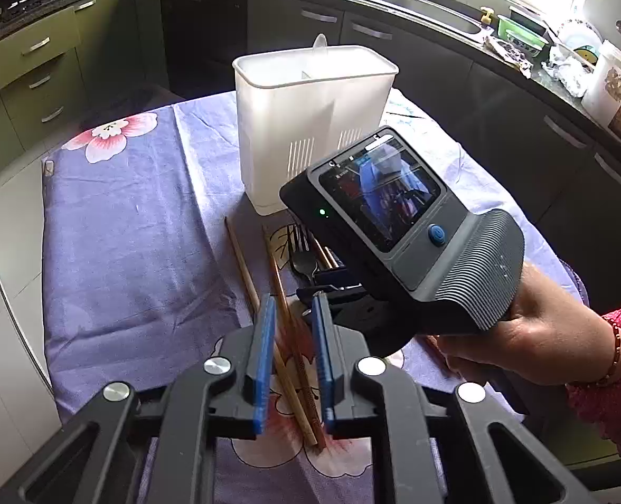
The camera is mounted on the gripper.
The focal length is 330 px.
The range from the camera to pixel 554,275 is 34.8 centimeters.
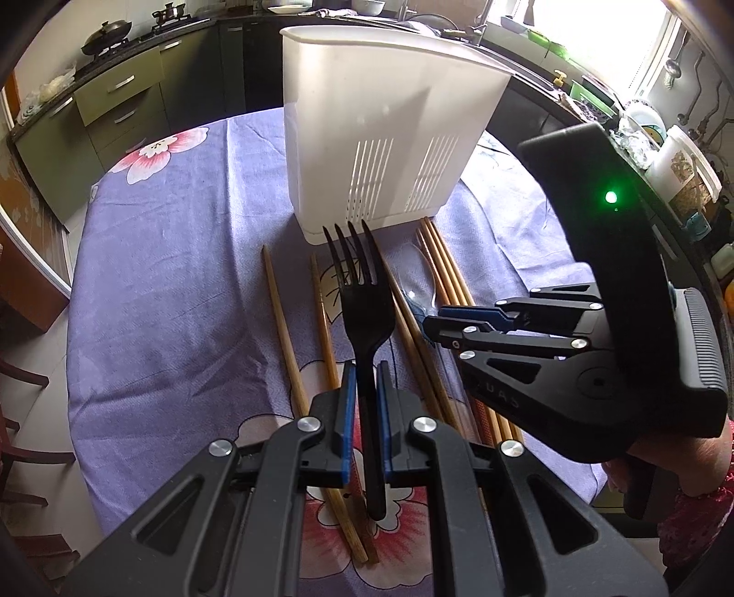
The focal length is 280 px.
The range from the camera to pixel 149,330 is 16.6 centimeters.
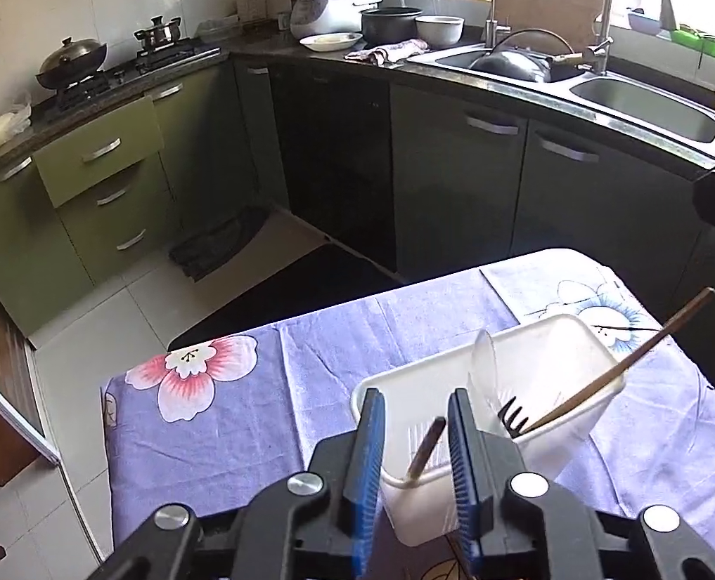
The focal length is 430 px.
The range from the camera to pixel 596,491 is 28.8 centimeters.
